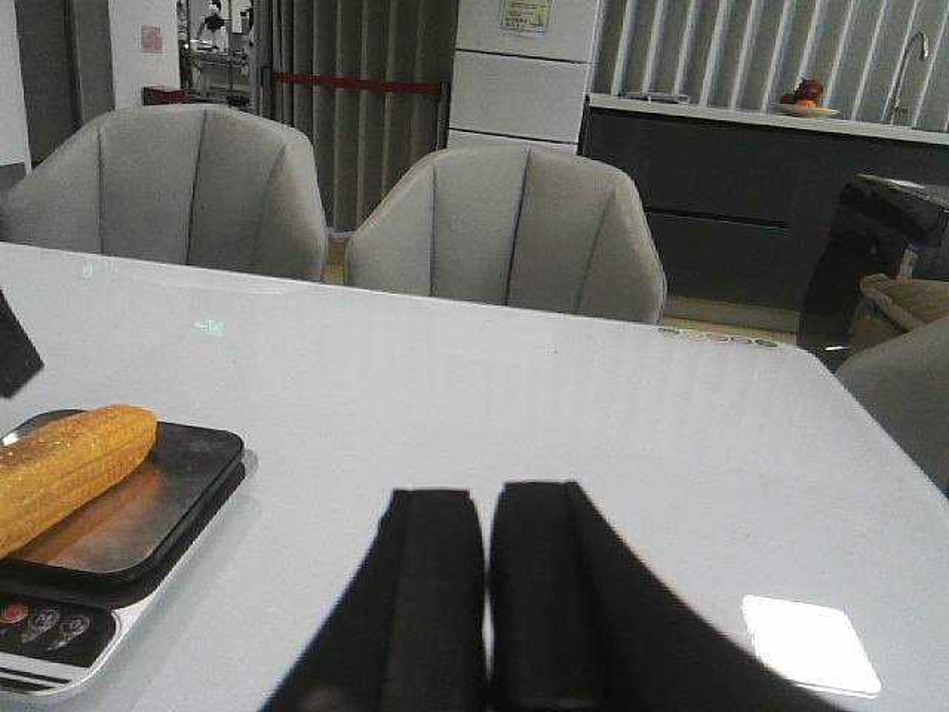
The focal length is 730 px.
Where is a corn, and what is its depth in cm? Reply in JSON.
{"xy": [80, 453], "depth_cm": 36.9}
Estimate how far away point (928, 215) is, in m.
1.64
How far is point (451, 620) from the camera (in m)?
0.08
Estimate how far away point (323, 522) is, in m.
0.45
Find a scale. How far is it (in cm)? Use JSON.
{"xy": [80, 585], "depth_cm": 33.9}
